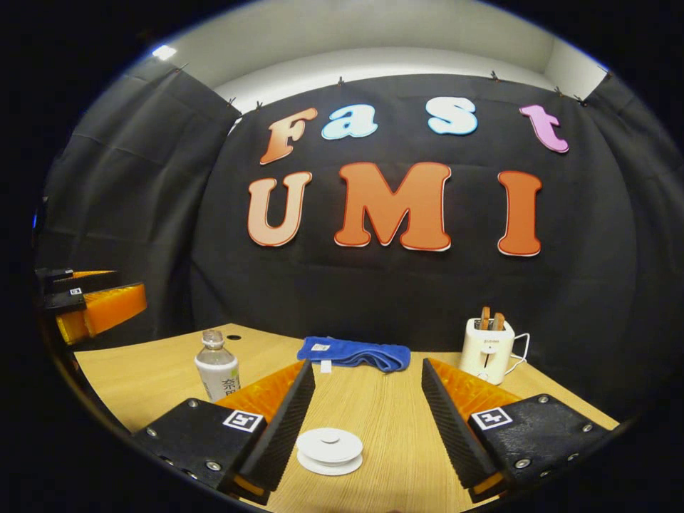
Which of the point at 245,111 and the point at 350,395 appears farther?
the point at 245,111

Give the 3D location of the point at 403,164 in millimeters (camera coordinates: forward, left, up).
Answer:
(665, -193, 343)

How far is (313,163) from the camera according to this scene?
2.607 ft

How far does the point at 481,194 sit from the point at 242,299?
3.121ft

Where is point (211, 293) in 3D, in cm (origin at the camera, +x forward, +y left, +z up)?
(92.5, 61.5, -19.0)

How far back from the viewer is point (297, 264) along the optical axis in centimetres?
76.6

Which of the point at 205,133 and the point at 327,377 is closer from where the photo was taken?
the point at 327,377

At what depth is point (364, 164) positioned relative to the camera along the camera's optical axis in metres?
0.71

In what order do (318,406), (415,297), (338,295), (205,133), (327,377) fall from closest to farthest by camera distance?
(318,406) < (327,377) < (415,297) < (338,295) < (205,133)

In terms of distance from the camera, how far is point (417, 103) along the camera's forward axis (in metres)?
0.67

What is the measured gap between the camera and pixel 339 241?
0.71 meters

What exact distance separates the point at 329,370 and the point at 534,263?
2.159 ft

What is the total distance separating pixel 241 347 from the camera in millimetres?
620

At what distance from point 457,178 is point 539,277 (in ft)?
1.36

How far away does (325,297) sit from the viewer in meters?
0.72

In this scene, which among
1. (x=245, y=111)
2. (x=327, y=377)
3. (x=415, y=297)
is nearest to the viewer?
(x=327, y=377)

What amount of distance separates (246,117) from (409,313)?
1494mm

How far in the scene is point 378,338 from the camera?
655 mm

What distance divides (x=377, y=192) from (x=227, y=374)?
66.0 cm

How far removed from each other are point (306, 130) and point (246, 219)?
1.645ft

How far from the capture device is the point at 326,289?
723 mm

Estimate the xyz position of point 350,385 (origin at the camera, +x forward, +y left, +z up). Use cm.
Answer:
(43.3, -1.1, -32.7)

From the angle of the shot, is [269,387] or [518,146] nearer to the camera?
[269,387]
